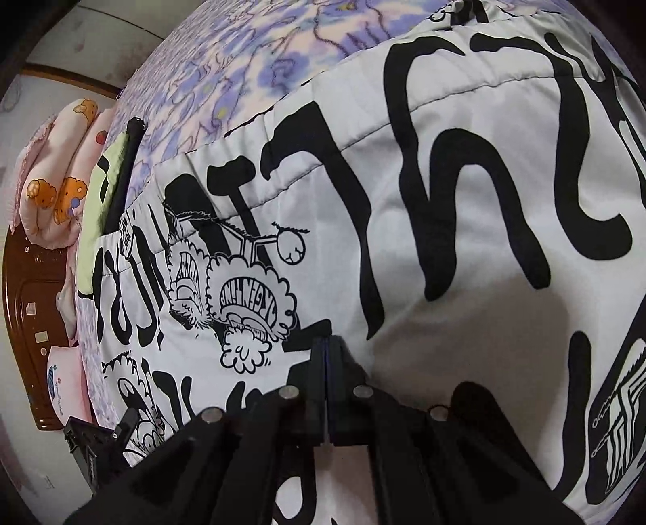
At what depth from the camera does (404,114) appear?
0.274ft

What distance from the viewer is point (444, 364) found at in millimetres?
86

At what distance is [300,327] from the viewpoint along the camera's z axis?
123mm

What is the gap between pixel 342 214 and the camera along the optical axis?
10.7 cm

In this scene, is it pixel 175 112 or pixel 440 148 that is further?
pixel 175 112

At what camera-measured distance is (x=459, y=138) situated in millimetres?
76

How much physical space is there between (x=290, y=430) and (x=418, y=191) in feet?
0.314

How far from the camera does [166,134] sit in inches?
9.00

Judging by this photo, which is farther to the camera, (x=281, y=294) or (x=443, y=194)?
(x=281, y=294)

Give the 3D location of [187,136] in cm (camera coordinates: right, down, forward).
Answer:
(-14.2, -14.7, 19.7)

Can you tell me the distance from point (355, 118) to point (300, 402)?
11.4 cm

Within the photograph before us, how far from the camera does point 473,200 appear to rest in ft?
0.259

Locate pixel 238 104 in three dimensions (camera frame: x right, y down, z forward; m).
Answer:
(-0.071, -0.144, 0.160)

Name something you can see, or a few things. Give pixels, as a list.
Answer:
- blanket (242, 60)
- brown headboard (28, 303)

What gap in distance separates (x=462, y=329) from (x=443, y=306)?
12 mm

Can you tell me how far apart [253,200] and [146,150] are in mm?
298

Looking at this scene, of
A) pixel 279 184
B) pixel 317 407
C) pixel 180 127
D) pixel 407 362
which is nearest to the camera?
pixel 317 407

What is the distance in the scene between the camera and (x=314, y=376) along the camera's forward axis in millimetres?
84
